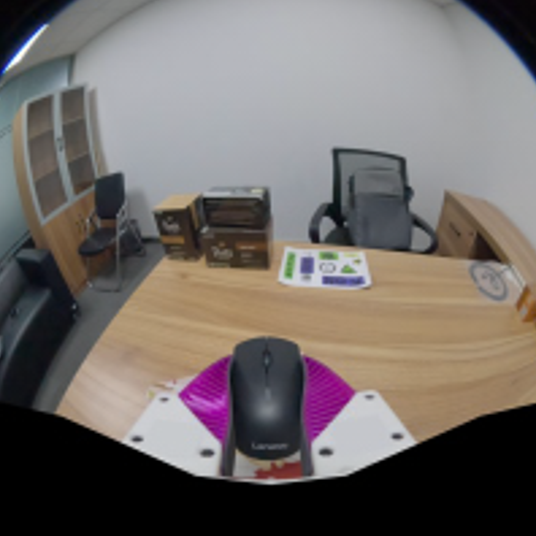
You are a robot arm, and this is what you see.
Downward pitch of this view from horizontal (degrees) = 37
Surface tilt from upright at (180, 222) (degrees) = 1
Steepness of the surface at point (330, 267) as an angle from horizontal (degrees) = 1
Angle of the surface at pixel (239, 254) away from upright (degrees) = 3
